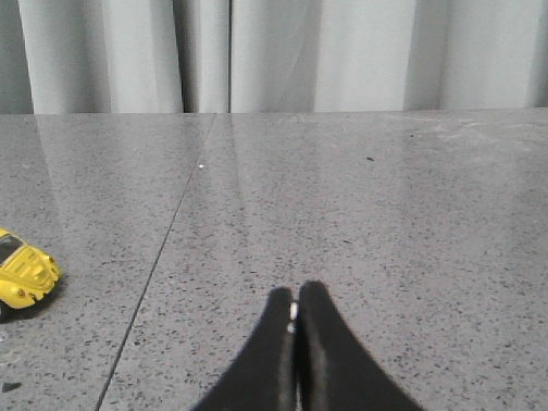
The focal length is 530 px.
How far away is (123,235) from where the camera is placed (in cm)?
37.9

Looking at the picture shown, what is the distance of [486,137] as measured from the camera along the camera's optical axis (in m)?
0.58

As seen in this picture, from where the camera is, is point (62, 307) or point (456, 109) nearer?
point (62, 307)

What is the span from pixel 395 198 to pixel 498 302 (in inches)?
5.94

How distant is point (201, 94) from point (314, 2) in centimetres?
18.3

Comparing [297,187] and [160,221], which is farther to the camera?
[297,187]

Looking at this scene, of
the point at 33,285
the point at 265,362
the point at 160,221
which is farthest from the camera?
the point at 160,221

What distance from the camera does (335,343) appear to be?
8.8cm

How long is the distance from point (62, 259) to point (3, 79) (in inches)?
18.15

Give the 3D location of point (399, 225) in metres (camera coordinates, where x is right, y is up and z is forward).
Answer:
(0.091, -0.015, 0.385)

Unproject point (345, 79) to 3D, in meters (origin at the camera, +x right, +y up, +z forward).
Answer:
(0.094, 0.166, 0.696)

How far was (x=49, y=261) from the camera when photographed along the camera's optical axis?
0.32 m

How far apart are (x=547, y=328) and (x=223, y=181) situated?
0.28 metres

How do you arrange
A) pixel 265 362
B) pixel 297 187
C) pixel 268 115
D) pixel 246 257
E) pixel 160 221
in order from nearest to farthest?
pixel 265 362 < pixel 246 257 < pixel 160 221 < pixel 297 187 < pixel 268 115

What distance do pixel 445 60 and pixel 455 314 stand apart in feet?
1.64

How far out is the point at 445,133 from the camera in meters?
0.60

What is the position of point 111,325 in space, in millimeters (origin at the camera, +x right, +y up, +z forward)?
(-84, -62, 286)

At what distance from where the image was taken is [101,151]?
21.71 inches

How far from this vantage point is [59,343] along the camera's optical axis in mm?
274

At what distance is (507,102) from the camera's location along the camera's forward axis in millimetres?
701

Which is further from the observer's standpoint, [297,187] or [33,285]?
[297,187]

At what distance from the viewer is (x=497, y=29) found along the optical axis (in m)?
0.66
